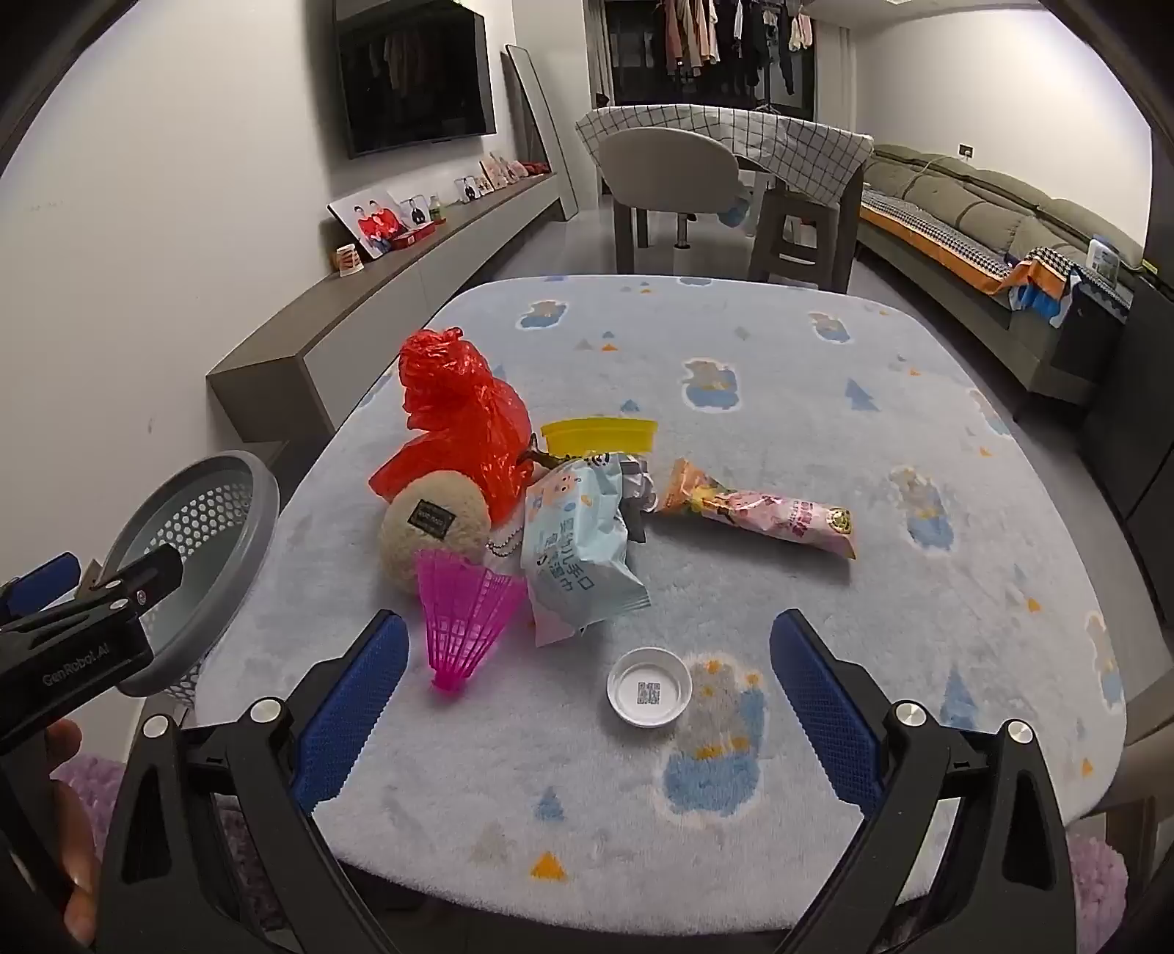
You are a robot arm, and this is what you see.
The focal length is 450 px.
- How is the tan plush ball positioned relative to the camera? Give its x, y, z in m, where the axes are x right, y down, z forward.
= (-0.082, 0.006, 0.242)
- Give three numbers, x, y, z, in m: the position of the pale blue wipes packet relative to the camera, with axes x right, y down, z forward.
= (-0.006, 0.032, 0.206)
